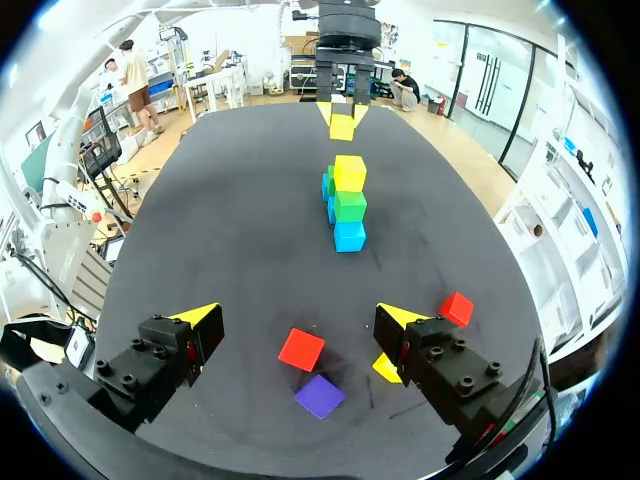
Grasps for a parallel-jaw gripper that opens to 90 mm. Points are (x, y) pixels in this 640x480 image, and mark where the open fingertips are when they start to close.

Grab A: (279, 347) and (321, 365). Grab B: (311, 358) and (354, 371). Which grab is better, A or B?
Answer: A

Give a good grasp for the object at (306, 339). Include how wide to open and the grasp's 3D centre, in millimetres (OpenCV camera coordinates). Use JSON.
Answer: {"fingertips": [[276, 341], [327, 362]], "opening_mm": 52, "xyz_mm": [-4, 111, 174]}

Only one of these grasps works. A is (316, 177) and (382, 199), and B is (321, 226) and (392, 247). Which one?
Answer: A

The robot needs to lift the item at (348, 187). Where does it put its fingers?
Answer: [[315, 179], [383, 200]]

